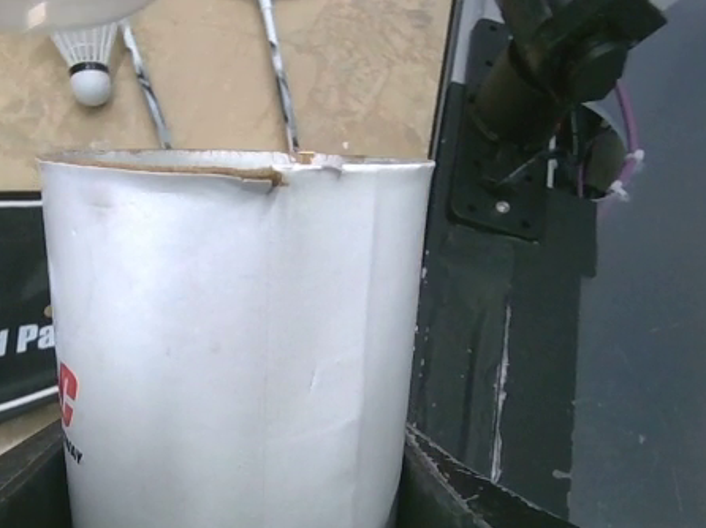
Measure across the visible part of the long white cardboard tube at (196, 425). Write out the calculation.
Real size ≈ 5.4 cm
Edges: (65, 425), (404, 425)
Size in pixels = 404 - 65 = 339 px
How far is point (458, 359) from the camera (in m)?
0.39
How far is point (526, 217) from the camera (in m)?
0.44
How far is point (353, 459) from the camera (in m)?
0.09
